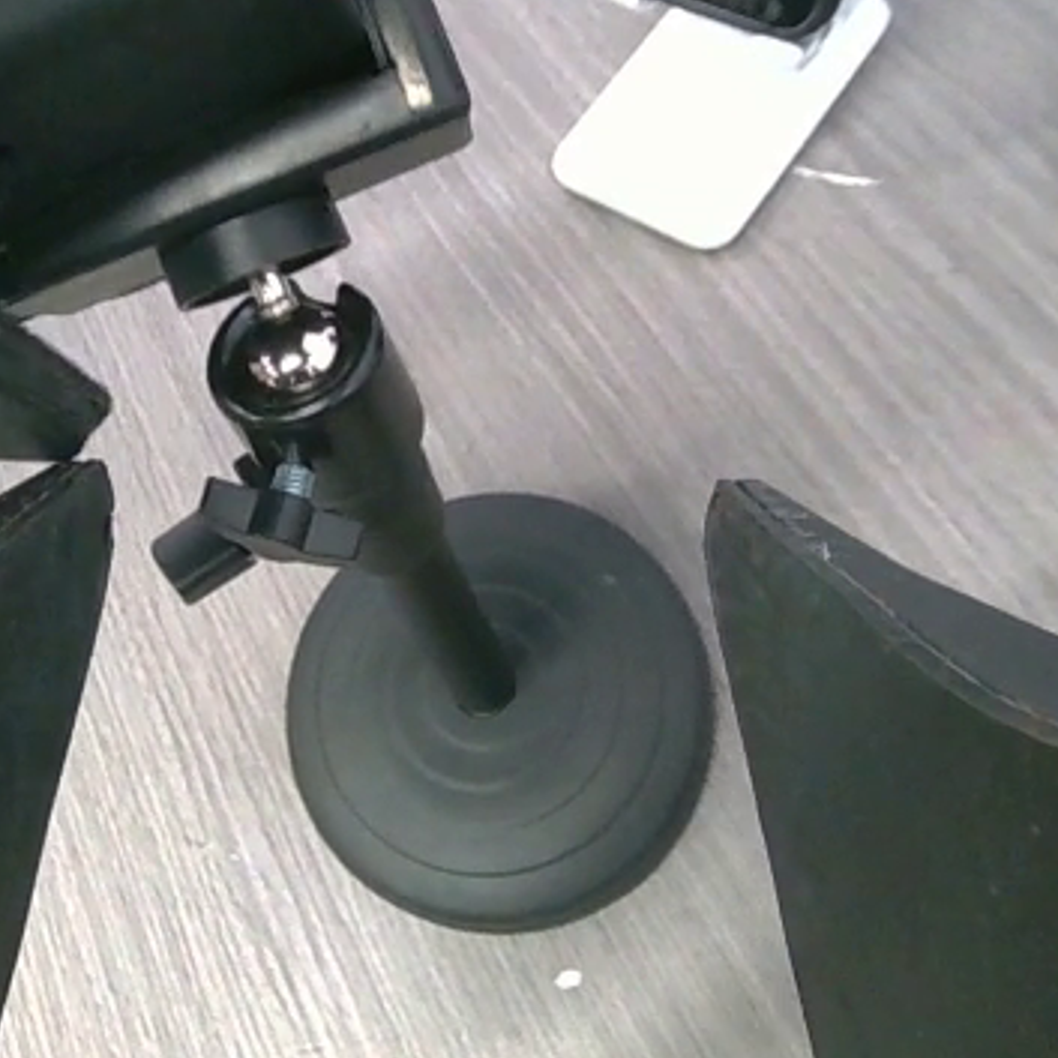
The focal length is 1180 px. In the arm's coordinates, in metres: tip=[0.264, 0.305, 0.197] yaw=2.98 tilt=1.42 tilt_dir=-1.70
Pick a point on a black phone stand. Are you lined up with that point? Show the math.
Black phone stand: at (496, 744)
Spot straight below the gripper: (554, 778)
Error right in the image ≈ -0.014 m
Error up in the image ≈ 0.008 m
Image right, in the arm's axes = (cos(yaw), sin(yaw)) = (cos(2.98), sin(2.98)) = (-0.987, 0.161)
Image up, in the arm's axes = (-sin(yaw), cos(yaw)) = (-0.161, -0.987)
Move = error right × image right + error up × image up = -0.014 × (-0.987, 0.161) + 0.008 × (-0.161, -0.987) = (0.013, -0.010) m
Target = tip + move = (0.264, 0.305) + (0.013, -0.010) = (0.277, 0.295) m
Length of the move = √(0.013² + (-0.010)²) = 0.016 m
Lined up (within 0.02 m)? 0.016 < 0.02, so yes
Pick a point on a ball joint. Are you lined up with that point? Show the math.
Ball joint: at (289, 352)
Spot straight below the gripper: (554, 778)
Error right in the image ≈ -0.017 m
Error up in the image ≈ 0.027 m
Image right, in the arm's axes = (cos(yaw), sin(yaw)) = (cos(2.98), sin(2.98)) = (-0.987, 0.161)
Image up, in the arm's axes = (-sin(yaw), cos(yaw)) = (-0.161, -0.987)
Move = error right × image right + error up × image up = -0.017 × (-0.987, 0.161) + 0.027 × (-0.161, -0.987) = (0.012, -0.029) m
Target = tip + move = (0.264, 0.305) + (0.012, -0.029) = (0.276, 0.276) m
Length of the move = √(0.012² + (-0.029)²) = 0.031 m
Lined up (within 0.02 m)? 0.031 ≥ 0.02, so no
